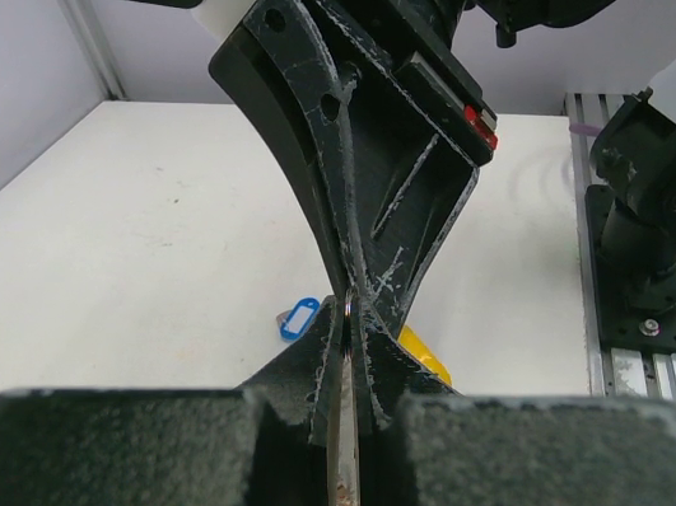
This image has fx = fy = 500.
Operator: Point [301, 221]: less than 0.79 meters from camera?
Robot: Yes.
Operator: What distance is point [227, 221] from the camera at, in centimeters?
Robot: 55.0 centimeters.
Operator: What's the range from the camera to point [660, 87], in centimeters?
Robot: 34.3 centimeters.
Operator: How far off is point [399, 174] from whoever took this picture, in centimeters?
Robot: 18.4 centimeters.
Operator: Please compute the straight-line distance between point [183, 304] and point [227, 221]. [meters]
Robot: 0.115 meters.
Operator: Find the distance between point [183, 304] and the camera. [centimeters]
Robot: 47.4 centimeters.
